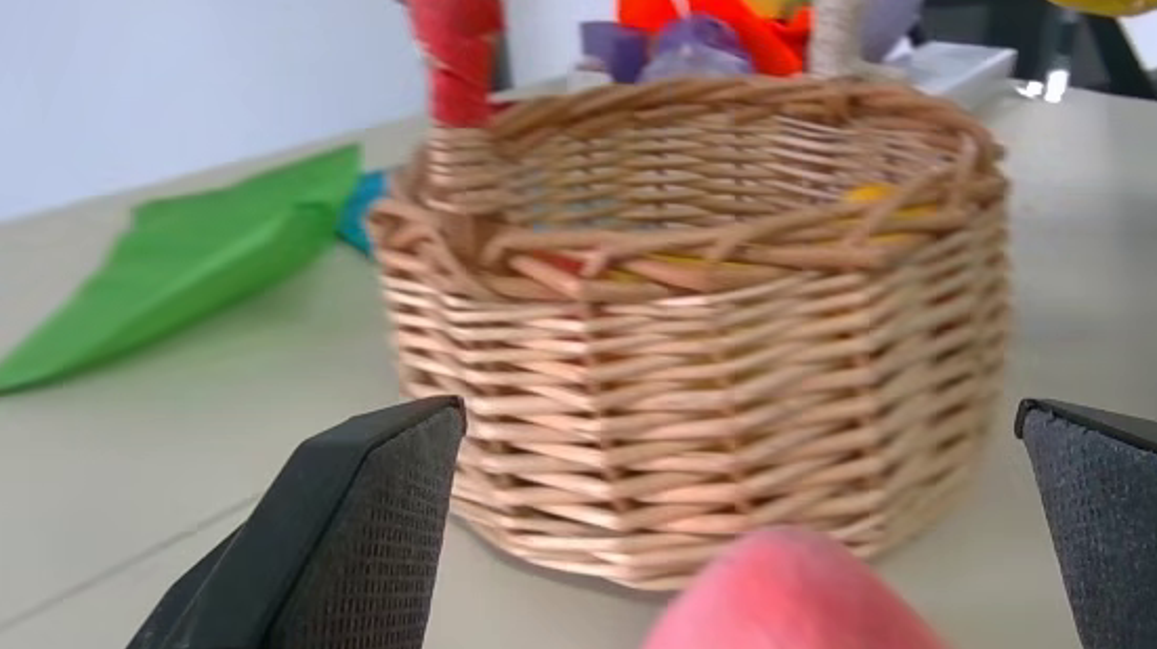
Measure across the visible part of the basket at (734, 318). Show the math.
True size ≈ 17.3 cm
Edges: (398, 358), (1007, 287)
Size in pixels = √((1007 − 398)² + (358 − 287)²) = 613 px
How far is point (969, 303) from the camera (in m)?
0.220
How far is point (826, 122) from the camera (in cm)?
32.8
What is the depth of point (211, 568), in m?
0.064
